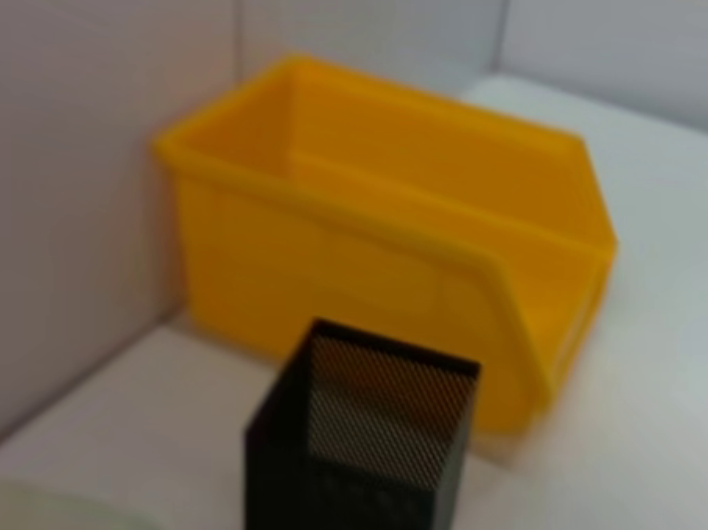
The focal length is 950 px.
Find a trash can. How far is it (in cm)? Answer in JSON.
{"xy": [379, 235], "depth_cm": 44.5}
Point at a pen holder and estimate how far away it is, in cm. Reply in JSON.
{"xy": [357, 487], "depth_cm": 33.0}
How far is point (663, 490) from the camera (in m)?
0.483
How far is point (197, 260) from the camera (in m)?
0.513
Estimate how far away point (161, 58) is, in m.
0.477
